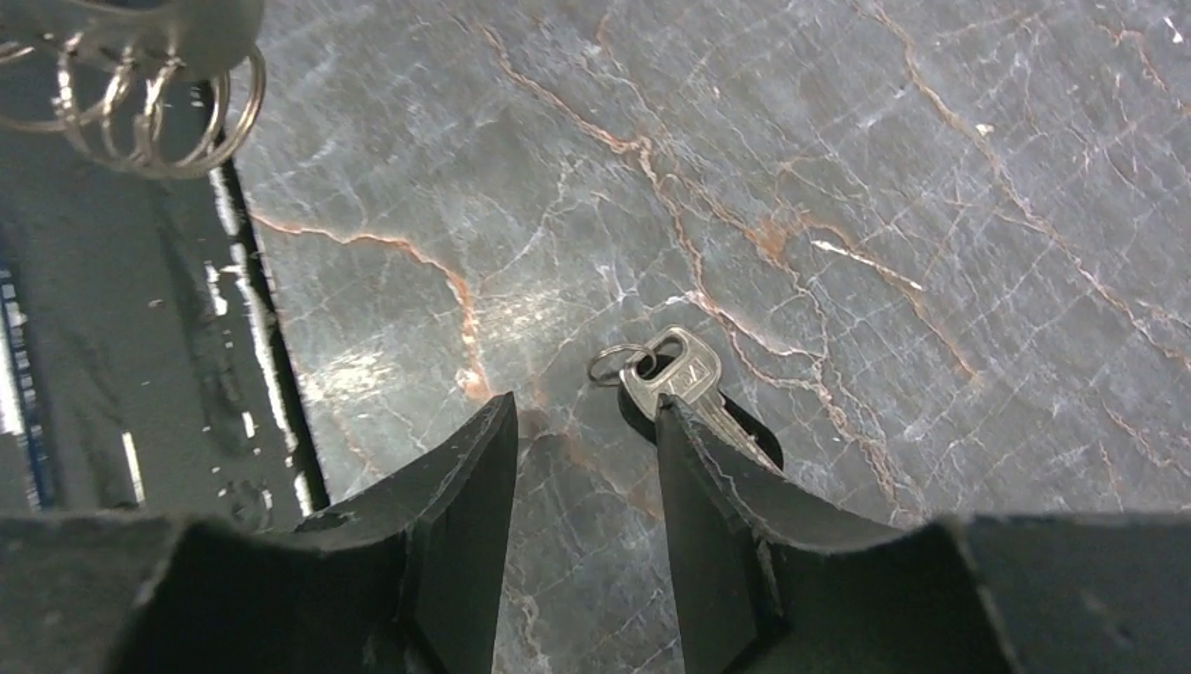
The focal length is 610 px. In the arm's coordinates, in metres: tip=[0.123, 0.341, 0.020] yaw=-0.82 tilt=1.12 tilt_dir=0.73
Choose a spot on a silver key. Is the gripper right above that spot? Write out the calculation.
Silver key: pixel (688, 379)
Going straight down, the gripper lands at: (584, 412)
Offset right in the image: about 0.027 m
Offset up in the image: about 0.008 m
Image right, in the arm's axes = (cos(yaw), sin(yaw)) = (cos(-0.82), sin(-0.82)) = (0.682, -0.731)
Image up, in the arm's axes = (-sin(yaw), cos(yaw)) = (0.731, 0.682)
Move = offset right * image right + offset up * image up = 0.027 * (0.682, -0.731) + 0.008 * (0.731, 0.682) = (0.024, -0.014) m
Goal = tip + move = (0.123, 0.341) + (0.024, -0.014) = (0.147, 0.327) m
Length of the move = sqrt(0.024^2 + (-0.014)^2) = 0.028 m
Lined up (within 0.02 m)? 0.028 >= 0.02, so no
